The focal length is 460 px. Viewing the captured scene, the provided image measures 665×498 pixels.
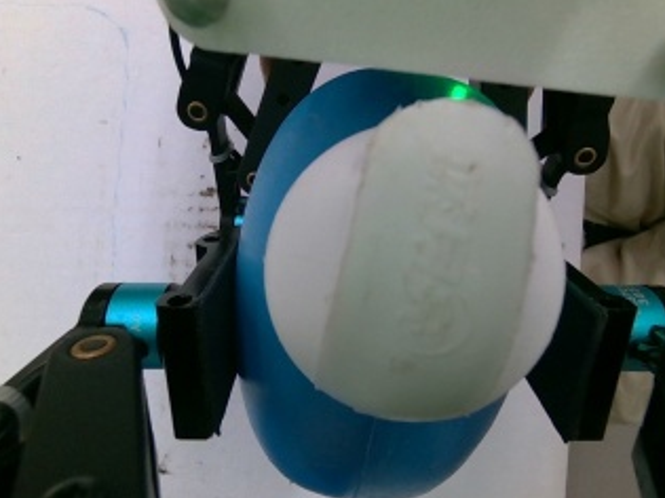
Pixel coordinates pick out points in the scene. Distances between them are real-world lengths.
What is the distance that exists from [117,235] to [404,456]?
0.26 meters

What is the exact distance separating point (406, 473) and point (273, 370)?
3.3 centimetres

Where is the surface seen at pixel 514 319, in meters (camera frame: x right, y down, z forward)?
(0.024, 0.009, 0.061)

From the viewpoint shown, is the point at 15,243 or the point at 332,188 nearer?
the point at 332,188

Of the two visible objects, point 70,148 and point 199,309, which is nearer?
point 199,309

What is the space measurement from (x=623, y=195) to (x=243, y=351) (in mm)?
464

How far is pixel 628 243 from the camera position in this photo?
18.14 inches

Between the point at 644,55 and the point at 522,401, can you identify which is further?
the point at 522,401

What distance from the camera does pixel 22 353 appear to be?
294mm

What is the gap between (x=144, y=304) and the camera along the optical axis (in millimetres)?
82

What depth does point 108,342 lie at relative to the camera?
0.07 metres

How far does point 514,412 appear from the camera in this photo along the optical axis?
290 mm

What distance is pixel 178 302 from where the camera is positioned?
77 mm

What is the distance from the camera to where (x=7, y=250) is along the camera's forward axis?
0.29 meters

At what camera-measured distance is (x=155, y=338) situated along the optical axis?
3.09 inches

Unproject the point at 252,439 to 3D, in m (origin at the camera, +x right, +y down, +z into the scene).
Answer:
(-0.051, 0.121, 0.291)

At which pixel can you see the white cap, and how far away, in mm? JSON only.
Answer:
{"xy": [414, 258], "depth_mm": 59}

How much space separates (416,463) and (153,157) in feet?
0.87
